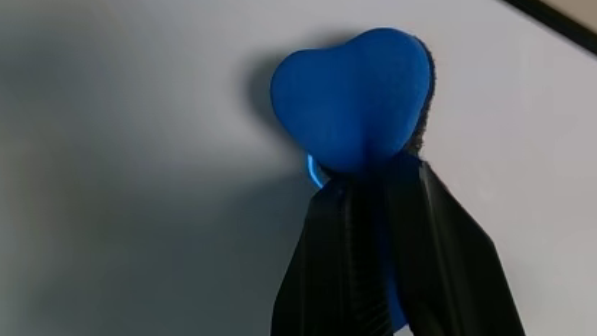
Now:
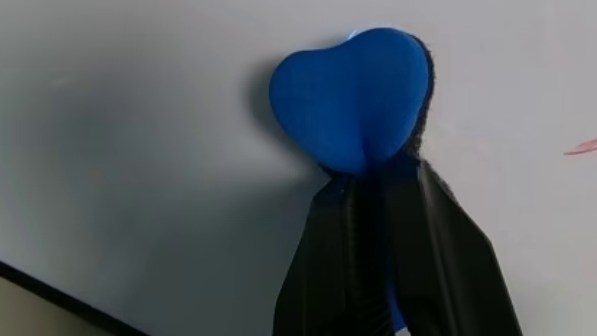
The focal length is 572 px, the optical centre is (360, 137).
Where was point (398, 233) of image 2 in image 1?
on the gripper
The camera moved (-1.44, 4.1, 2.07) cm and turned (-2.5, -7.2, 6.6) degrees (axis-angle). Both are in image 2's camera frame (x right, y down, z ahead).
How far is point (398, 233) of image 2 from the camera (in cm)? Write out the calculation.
Match in image 1: it moves with the camera, so can't triangulate
Estimated depth ≈ 9.6 cm
